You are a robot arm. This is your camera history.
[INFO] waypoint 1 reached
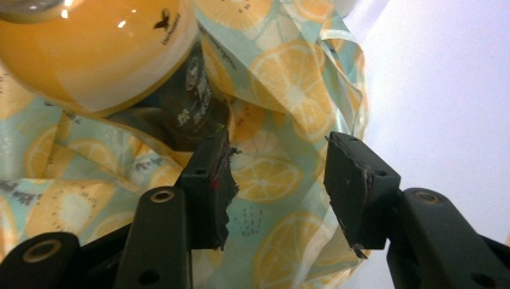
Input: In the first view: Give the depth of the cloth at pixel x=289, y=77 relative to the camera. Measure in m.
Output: 0.134 m
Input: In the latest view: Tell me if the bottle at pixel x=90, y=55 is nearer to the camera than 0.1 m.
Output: Yes
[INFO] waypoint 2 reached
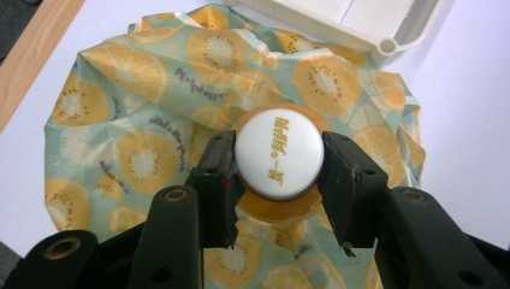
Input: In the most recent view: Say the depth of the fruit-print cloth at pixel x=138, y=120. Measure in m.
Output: 0.185 m
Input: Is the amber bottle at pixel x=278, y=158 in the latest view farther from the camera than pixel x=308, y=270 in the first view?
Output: No
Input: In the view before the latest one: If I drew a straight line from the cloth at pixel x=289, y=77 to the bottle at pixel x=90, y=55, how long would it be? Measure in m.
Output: 0.091 m
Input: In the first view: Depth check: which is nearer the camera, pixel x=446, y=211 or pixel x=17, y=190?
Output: Pixel x=446, y=211
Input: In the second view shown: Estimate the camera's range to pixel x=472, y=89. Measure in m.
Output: 0.241 m
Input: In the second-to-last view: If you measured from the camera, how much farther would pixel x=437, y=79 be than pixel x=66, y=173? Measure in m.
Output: 0.034 m
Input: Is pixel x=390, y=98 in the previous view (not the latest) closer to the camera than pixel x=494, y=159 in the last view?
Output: Yes
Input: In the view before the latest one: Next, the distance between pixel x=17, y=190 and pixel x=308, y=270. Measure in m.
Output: 0.146 m
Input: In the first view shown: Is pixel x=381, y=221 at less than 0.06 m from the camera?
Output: No
